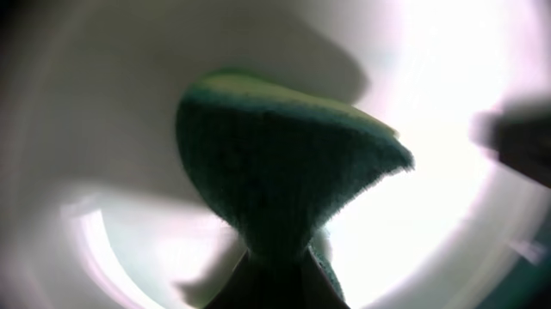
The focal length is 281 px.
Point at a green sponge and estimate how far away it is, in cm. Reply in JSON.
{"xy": [276, 162], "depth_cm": 8.9}
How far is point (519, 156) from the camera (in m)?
0.117
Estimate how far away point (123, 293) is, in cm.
11.4
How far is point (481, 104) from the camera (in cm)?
11.3
